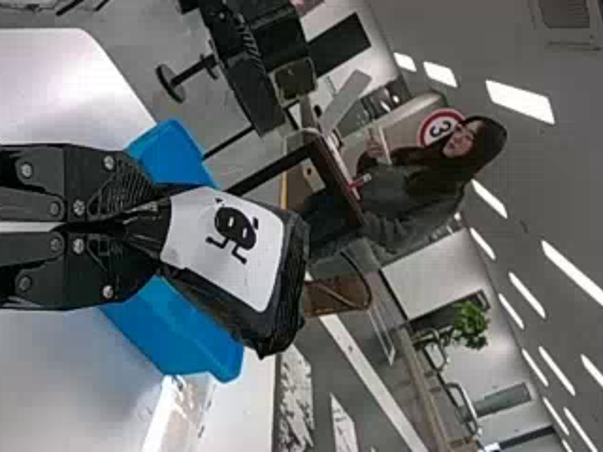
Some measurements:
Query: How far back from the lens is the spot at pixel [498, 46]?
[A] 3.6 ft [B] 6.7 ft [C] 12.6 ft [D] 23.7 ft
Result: C
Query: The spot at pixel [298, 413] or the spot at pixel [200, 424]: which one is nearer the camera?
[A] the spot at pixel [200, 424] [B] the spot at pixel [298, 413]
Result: A
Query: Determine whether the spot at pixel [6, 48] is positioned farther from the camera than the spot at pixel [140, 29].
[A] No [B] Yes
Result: A
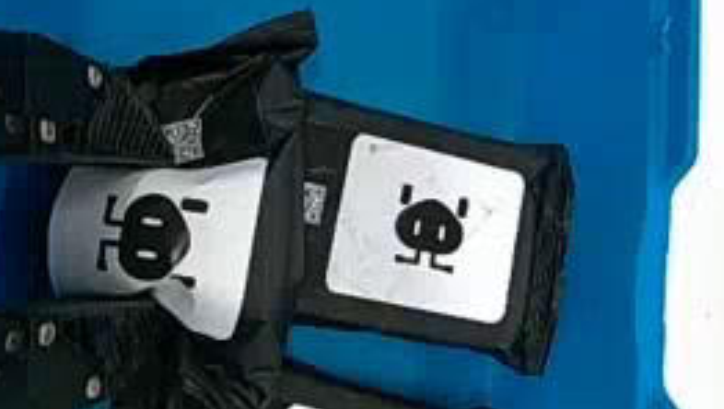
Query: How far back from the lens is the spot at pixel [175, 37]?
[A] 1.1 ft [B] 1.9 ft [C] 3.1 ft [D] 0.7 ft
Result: D
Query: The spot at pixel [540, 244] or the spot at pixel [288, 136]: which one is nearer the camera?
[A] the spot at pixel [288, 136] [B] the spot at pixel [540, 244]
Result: A
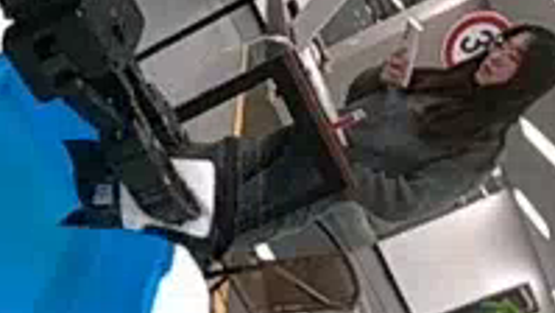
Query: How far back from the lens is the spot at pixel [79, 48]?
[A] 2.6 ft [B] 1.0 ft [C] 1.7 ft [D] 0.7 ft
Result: B
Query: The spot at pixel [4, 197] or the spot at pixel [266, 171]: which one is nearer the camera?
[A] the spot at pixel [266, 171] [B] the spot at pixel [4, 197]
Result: B
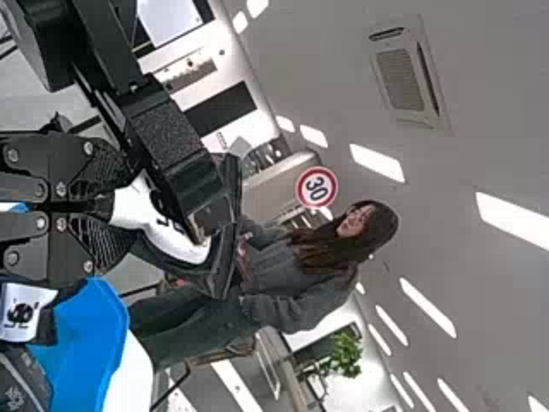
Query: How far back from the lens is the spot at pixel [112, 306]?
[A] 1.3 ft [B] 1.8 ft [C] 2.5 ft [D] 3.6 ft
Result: B
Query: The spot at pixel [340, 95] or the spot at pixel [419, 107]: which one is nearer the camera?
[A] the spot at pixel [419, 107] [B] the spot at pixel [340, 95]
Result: A
